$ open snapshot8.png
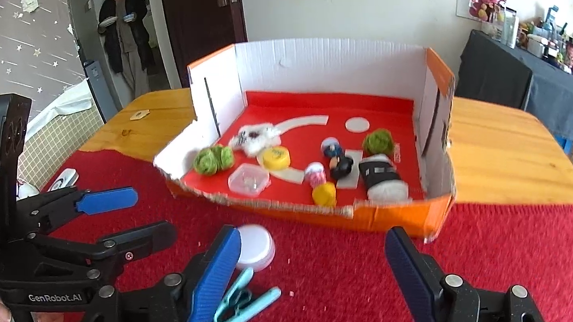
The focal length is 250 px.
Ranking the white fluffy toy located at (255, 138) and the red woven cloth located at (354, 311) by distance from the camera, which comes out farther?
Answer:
the white fluffy toy
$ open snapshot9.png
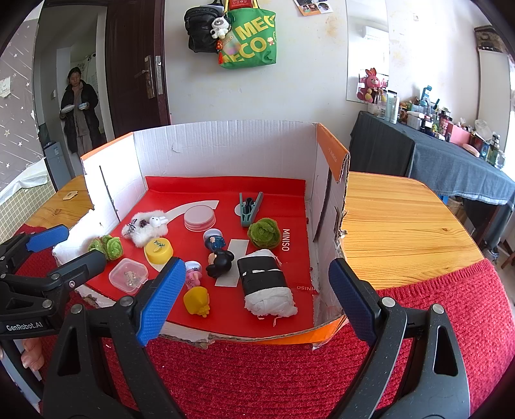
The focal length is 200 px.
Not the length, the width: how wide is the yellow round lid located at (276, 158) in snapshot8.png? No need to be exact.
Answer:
around 3cm
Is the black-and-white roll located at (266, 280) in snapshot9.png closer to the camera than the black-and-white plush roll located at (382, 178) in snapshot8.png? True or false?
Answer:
true
